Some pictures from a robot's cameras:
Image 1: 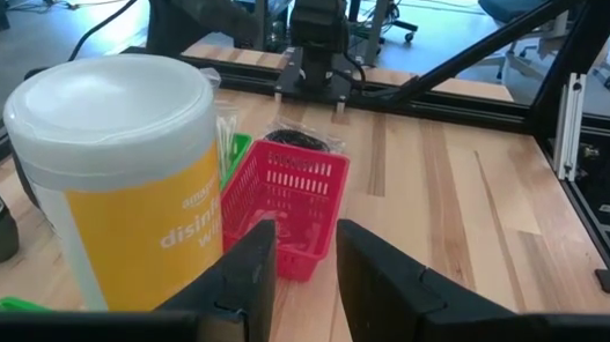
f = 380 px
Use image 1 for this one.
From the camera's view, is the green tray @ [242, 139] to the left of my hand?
yes
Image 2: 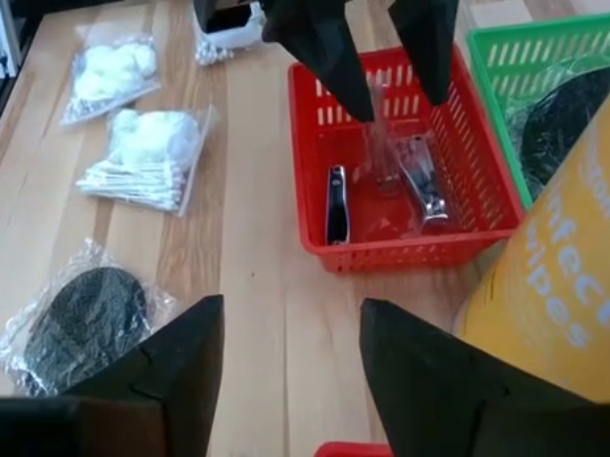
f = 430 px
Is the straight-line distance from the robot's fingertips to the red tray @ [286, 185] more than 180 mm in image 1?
yes
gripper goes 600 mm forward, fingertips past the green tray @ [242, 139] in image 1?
yes
